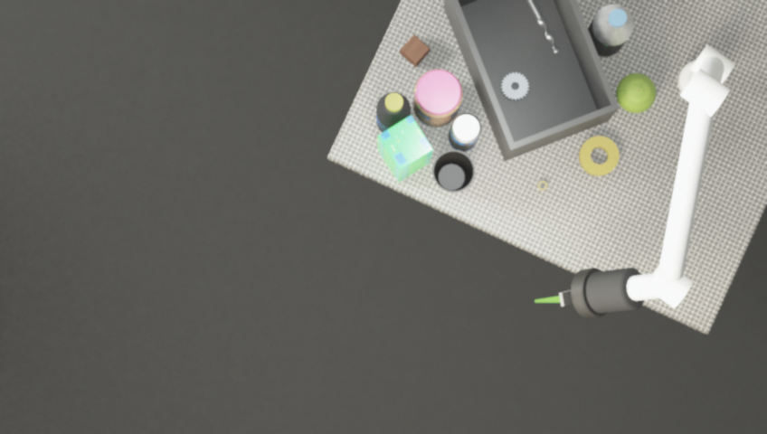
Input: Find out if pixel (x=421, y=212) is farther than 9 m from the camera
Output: No
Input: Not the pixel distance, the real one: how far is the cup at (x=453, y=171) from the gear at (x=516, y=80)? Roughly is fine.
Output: ~0.2 m
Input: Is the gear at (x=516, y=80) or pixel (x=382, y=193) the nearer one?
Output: That's the gear at (x=516, y=80).
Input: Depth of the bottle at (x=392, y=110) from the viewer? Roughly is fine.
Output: Looks like 3.4 m.
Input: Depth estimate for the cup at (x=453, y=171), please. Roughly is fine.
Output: Maybe 3.6 m.
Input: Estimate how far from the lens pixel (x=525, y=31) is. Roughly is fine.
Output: Depth: 3.6 m.
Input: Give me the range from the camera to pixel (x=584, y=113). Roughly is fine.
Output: The camera is 3.6 m from pixel (x=584, y=113).
